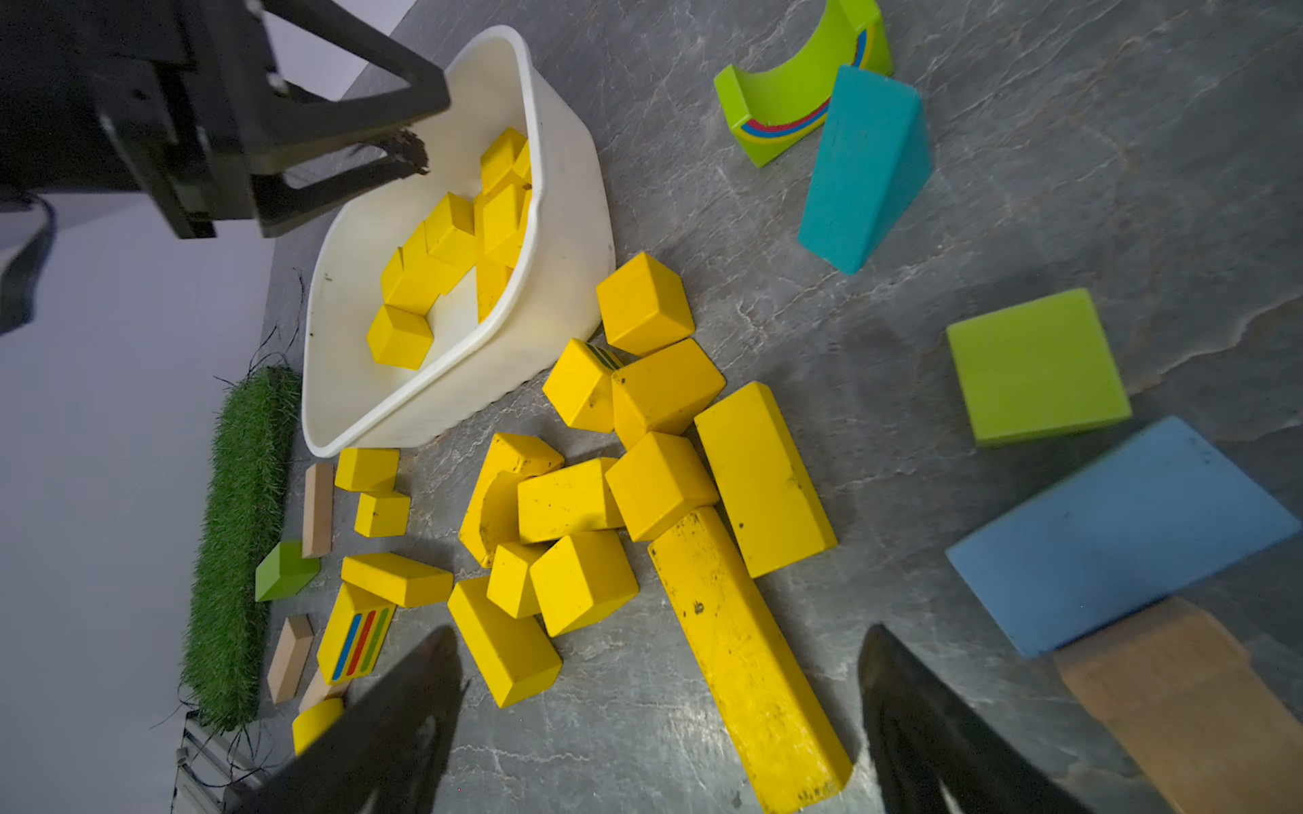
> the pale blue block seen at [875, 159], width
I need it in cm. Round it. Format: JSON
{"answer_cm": 4}
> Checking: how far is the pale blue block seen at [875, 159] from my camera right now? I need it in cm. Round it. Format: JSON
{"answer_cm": 15}
